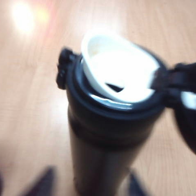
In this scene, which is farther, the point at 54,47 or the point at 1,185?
the point at 54,47

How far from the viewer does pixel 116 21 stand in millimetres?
525

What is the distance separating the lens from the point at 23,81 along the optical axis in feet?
1.190

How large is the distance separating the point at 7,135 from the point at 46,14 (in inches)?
14.29

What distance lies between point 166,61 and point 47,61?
27.0 cm

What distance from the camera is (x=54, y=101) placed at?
33.9 centimetres

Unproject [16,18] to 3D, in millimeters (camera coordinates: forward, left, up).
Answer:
(492, 209, 204)

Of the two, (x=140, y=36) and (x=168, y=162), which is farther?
(x=140, y=36)

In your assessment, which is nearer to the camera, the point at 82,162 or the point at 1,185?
the point at 82,162

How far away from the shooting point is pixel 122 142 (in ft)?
0.341

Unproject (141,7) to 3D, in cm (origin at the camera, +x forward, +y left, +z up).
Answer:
(58.9, -13.9, 29.0)

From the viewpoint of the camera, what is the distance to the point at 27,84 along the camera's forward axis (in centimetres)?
35.9

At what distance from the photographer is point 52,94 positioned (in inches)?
13.71

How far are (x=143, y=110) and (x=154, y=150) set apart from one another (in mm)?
225

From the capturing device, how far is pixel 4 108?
32.4 centimetres

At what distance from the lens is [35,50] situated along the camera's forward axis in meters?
0.421

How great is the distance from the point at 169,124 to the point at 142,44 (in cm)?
23.0
